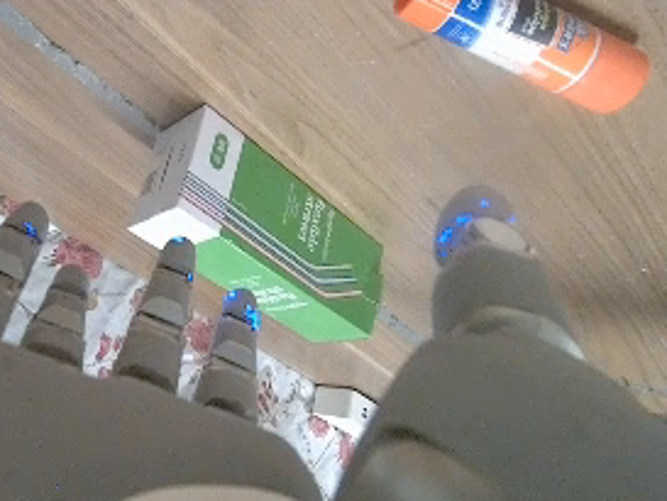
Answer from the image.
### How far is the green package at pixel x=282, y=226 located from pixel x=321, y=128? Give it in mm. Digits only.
68

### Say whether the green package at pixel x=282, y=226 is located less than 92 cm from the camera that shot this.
yes

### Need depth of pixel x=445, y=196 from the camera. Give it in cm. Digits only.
39.6

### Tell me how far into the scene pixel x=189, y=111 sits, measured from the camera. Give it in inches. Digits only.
13.9

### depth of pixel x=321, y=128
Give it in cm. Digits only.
35.1

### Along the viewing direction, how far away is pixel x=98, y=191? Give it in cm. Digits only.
46.9

